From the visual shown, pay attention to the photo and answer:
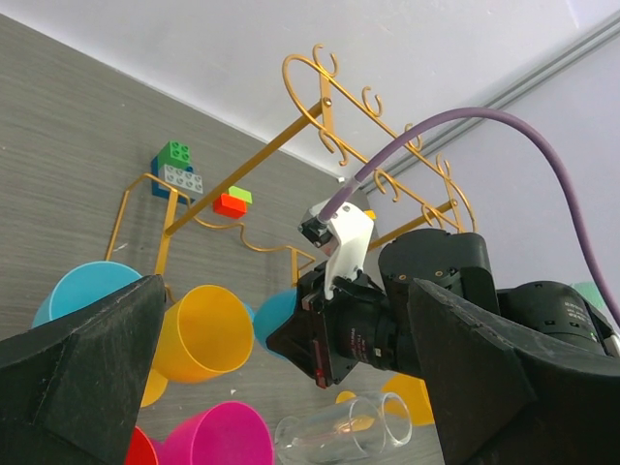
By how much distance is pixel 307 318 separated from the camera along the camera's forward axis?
0.367 m

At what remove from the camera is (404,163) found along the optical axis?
111.2 centimetres

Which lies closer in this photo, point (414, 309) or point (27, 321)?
point (414, 309)

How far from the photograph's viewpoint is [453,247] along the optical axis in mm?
271

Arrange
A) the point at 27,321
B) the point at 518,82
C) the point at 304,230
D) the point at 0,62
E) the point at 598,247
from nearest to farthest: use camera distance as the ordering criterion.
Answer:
the point at 304,230, the point at 27,321, the point at 0,62, the point at 598,247, the point at 518,82

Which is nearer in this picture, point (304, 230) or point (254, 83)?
point (304, 230)

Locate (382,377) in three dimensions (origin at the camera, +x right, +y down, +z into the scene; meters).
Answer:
(0.140, 0.283, 0.820)

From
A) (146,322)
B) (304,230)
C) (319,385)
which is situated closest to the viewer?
(146,322)

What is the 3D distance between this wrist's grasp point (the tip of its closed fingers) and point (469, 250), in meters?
0.158

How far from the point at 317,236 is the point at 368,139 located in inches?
29.28

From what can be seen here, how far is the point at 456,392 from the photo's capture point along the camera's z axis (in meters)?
0.108

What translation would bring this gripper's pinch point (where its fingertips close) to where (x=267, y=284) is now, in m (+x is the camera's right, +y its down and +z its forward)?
(-0.062, 0.069, 0.556)

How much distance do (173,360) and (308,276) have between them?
0.458 feet

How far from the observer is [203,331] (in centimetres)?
43.1

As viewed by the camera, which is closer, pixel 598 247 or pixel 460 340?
pixel 460 340

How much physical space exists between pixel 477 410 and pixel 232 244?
61.4 cm

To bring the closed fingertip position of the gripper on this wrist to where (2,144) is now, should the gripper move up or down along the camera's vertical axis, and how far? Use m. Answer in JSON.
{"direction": "up", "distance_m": 0.123}

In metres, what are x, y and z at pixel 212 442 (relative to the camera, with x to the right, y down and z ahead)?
(-0.092, 0.199, 0.390)

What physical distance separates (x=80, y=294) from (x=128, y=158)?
1.128ft

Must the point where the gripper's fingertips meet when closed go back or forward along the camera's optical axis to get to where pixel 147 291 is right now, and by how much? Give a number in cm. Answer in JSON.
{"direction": "back", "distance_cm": 1.9}

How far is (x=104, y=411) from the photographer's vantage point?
0.325ft

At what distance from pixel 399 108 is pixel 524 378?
0.938 m

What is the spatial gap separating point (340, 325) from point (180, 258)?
33.0 cm

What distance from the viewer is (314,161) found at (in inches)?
41.28

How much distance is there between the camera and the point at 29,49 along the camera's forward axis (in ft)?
1.875

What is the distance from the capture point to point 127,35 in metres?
0.657

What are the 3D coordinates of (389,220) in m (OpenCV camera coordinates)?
(0.211, -0.032, 1.124)
